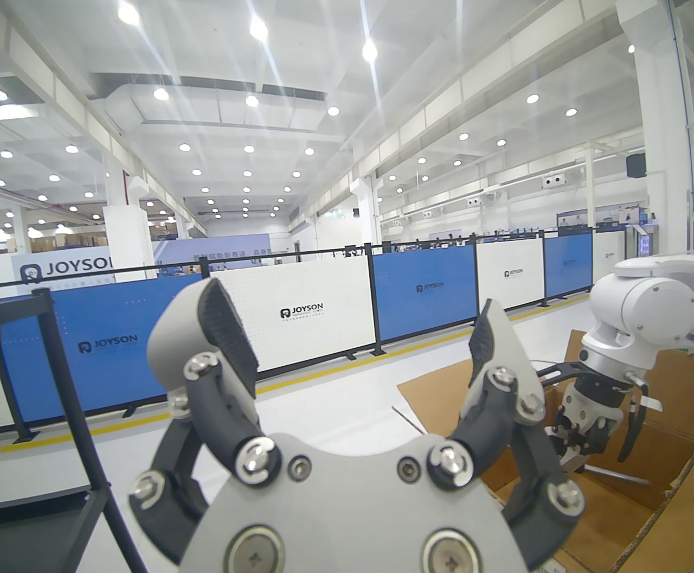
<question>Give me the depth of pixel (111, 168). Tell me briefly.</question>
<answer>Depth: 5.0 m.</answer>
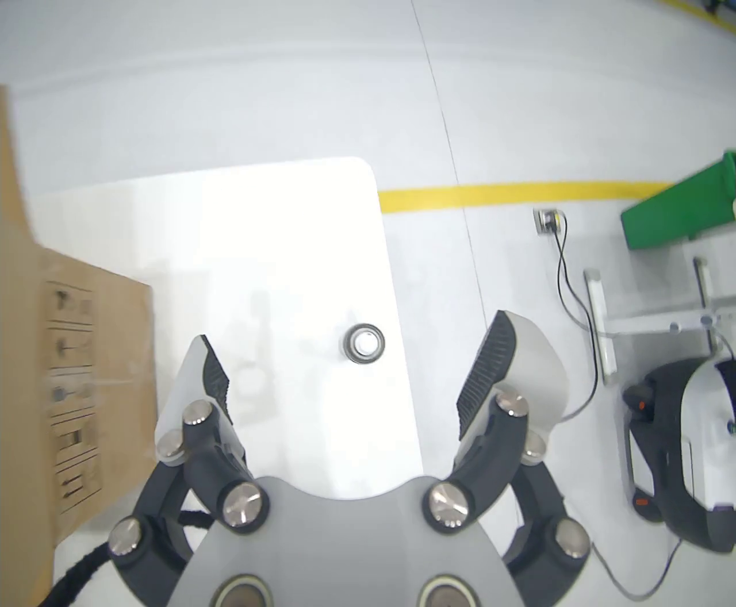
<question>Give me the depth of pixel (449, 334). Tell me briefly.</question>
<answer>Depth: 1.0 m.</answer>
